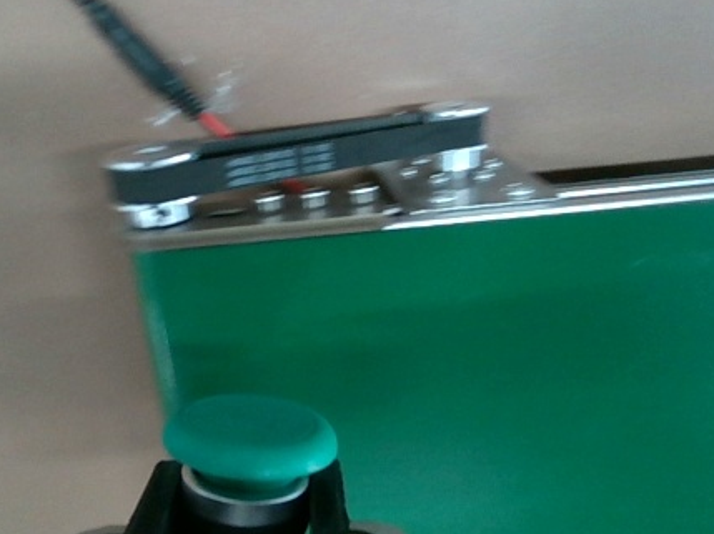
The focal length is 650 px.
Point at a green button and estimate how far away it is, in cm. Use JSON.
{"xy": [247, 445], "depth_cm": 14.4}
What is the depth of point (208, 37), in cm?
23.4
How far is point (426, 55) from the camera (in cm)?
24.2
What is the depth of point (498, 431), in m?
0.23
